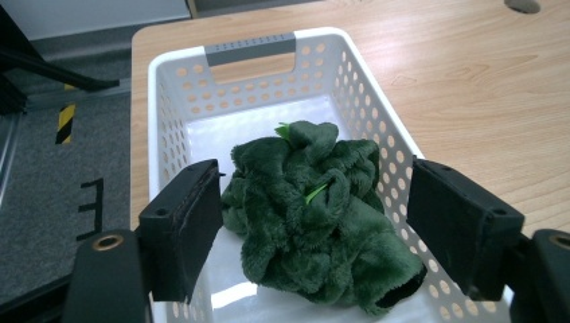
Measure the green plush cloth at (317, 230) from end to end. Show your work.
Physical size ~ 12.8 cm
Edges: (278, 127), (346, 303)
Size in pixels = sqrt((346 - 278)**2 + (303 - 127)**2) = 189 px
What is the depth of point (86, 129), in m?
1.05
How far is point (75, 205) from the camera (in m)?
0.90
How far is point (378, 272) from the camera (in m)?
0.18
